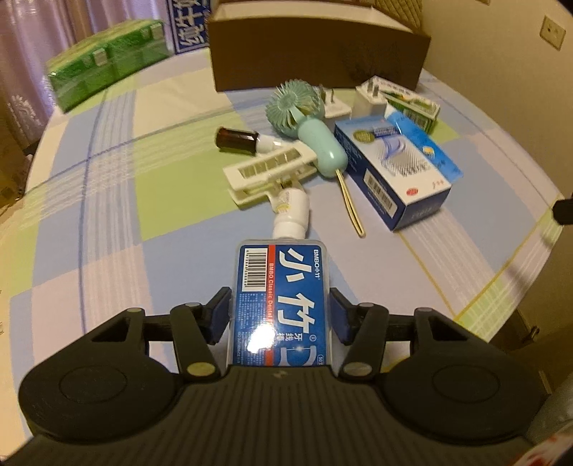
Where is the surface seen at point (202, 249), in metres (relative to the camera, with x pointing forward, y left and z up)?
(0.218, 0.065, -0.017)

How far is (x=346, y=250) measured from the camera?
219mm

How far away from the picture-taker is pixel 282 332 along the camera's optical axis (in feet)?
0.412

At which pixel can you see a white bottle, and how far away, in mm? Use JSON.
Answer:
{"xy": [291, 211], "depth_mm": 208}

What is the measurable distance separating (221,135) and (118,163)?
139 millimetres

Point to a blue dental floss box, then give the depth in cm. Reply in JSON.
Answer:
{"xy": [281, 294], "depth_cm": 13.7}

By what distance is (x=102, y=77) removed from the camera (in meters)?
0.382

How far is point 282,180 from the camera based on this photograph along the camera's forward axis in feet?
0.754

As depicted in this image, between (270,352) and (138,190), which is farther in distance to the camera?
(138,190)

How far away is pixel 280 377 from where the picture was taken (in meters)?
0.058

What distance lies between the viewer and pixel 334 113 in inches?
11.49

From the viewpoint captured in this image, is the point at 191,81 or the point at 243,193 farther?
the point at 191,81

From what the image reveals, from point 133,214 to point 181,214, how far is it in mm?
55

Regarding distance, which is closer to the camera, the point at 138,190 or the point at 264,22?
the point at 138,190

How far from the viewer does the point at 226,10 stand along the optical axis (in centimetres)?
41.6

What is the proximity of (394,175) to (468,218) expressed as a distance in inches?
4.48

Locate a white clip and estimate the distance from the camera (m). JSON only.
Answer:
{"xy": [268, 171], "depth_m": 0.229}

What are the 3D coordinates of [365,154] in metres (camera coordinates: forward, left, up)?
(0.228, -0.077, 0.068)

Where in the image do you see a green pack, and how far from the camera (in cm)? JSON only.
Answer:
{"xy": [106, 71], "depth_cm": 38.0}

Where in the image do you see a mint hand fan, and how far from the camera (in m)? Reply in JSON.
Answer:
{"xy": [308, 121], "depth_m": 0.265}

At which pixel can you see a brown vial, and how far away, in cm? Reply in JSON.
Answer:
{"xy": [237, 140], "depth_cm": 27.0}

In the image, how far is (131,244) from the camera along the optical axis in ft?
0.719

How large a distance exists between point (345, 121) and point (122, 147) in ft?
0.918
